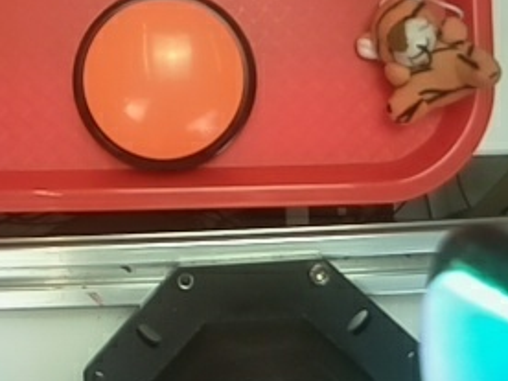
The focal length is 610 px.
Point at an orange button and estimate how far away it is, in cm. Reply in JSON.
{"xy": [164, 76], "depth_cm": 26.2}
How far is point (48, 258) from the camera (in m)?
0.276
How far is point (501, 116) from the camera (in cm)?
30.5
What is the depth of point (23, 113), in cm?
29.4
